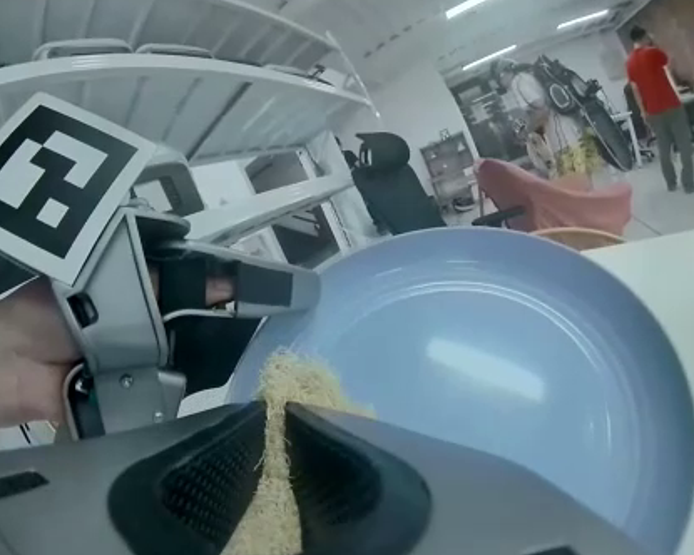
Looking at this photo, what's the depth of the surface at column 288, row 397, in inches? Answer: 4.4 in from the camera.
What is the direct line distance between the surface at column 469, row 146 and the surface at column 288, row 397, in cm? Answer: Roughly 512.7 cm.
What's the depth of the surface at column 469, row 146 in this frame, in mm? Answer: About 4130 mm from the camera.
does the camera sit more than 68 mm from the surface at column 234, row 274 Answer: yes
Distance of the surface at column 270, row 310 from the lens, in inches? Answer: 5.0 in from the camera.
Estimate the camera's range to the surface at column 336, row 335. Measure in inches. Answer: About 7.2 in.
